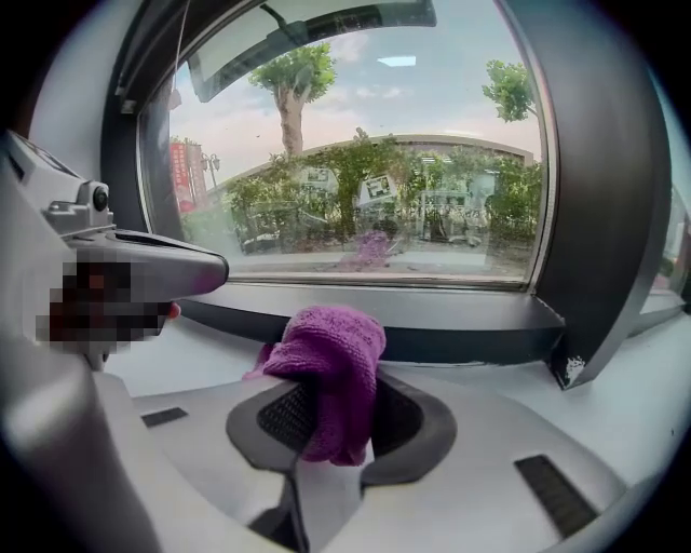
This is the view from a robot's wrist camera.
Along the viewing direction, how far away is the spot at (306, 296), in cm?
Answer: I'd say 19.1 centimeters.
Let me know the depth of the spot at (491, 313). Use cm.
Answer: Roughly 12.4 centimeters from the viewpoint.
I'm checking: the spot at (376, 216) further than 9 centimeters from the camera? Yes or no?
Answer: yes
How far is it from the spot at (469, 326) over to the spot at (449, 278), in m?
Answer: They're about 0.082 meters apart.
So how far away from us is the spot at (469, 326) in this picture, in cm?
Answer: 11.6 centimeters or so.
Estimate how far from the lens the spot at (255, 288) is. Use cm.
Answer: Estimated at 22.2 centimeters.
